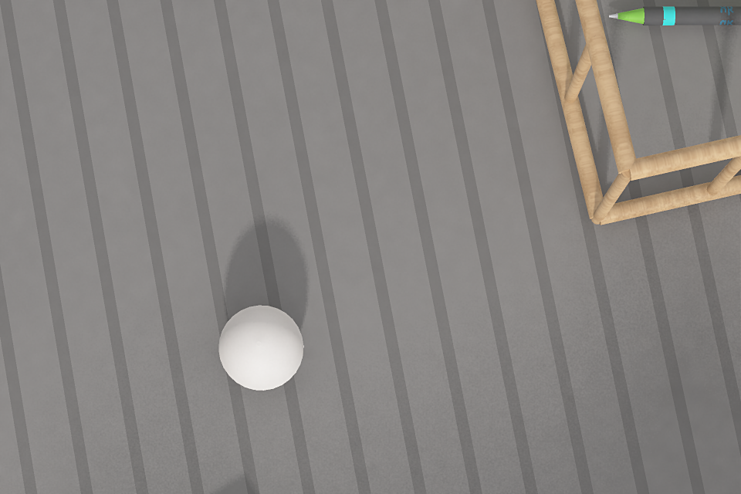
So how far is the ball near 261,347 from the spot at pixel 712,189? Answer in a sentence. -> My estimate is 19.9 cm.
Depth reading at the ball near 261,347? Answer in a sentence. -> It's about 81.1 cm away.
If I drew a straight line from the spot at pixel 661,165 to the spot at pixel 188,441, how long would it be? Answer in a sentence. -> That's roughly 23.6 cm.
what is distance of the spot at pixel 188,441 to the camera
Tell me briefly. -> Looks like 84.1 cm.
